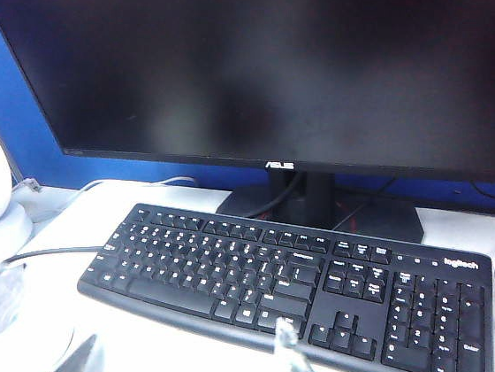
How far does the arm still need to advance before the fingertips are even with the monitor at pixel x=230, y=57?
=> Approximately 0.300 metres.
